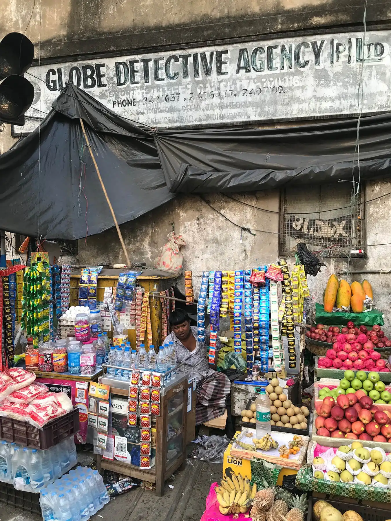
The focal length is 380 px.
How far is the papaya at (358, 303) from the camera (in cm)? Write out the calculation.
Edge pixels: (357, 293), (357, 313)
True size ≈ 25.4 cm
Size in the image = 313 - 293 = 20 px
Depth = focal length · true size / size in the image = 380 · 25.4 / 20 = 482.6 cm
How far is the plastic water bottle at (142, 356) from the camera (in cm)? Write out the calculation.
Edge pixels: (143, 343), (141, 369)
True size ≈ 26.3 cm
Size in the image = √((143 - 141)² + (369 - 343)²) = 26 px
Depth = focal length · true size / size in the image = 380 · 26.3 / 26 = 384.4 cm
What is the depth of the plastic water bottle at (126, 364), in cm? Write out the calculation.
Edge pixels: (126, 346), (126, 380)
True size ≈ 34.7 cm
Size in the image = 380 - 346 = 34 px
Depth = focal length · true size / size in the image = 380 · 34.7 / 34 = 387.8 cm
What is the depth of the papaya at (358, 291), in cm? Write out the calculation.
Edge pixels: (356, 281), (363, 300)
True size ≈ 26.2 cm
Size in the image = √((363 - 356)² + (300 - 281)²) = 20 px
Depth = focal length · true size / size in the image = 380 · 26.2 / 20 = 497.8 cm
